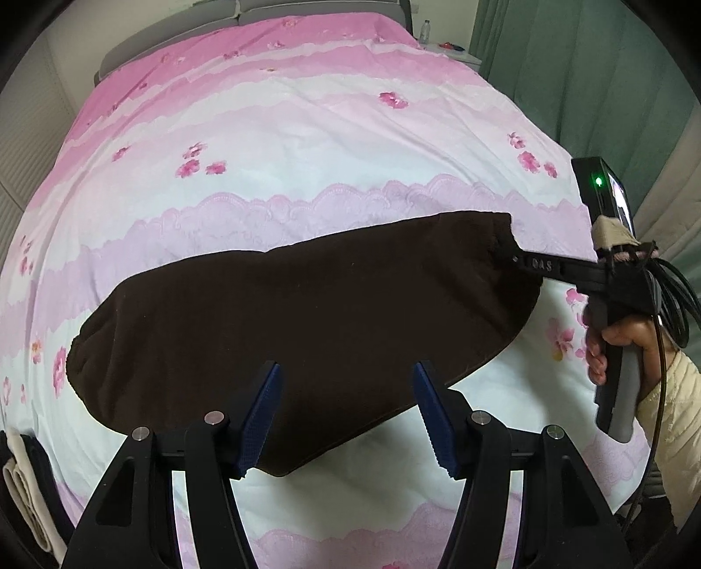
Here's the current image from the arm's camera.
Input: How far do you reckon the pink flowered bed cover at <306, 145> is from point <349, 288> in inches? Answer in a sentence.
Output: It comes to 9.8 inches.
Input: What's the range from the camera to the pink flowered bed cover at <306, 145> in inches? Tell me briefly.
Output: Close to 13.6 inches.
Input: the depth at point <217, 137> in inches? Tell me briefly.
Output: Estimated at 13.9 inches.
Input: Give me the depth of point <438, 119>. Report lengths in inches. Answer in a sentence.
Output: I'd estimate 15.0 inches.
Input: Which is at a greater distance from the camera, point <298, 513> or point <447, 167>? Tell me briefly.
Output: Farther: point <447, 167>
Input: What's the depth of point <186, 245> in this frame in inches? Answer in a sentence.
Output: It's roughly 11.0 inches from the lens.
